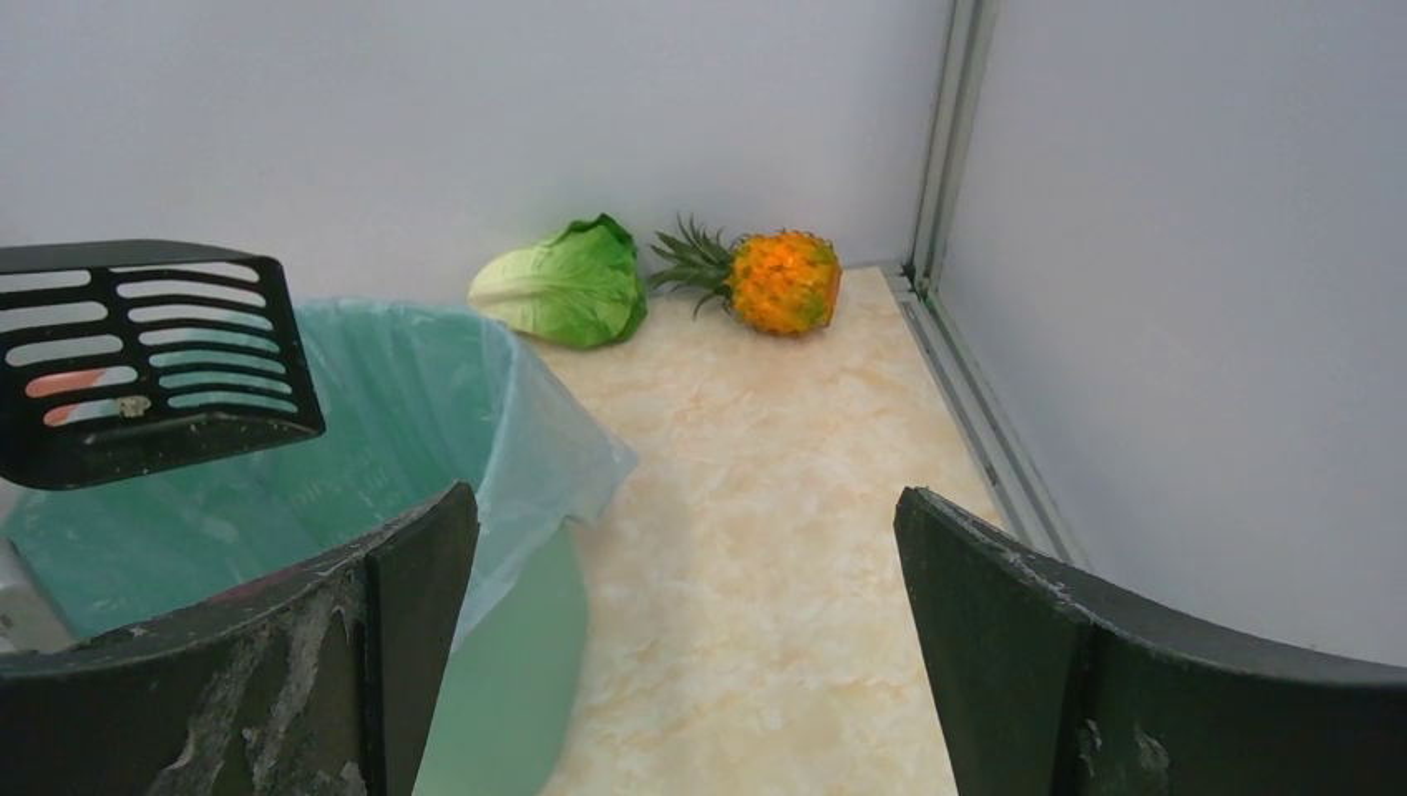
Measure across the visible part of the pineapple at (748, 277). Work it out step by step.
Actual size ≈ 17.4 cm
Endpoints: (671, 266), (837, 290)
Size in pixels = √((837 - 671)² + (290 - 266)²) = 168 px
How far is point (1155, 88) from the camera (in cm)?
44.8
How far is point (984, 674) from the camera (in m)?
0.104
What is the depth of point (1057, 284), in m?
0.589
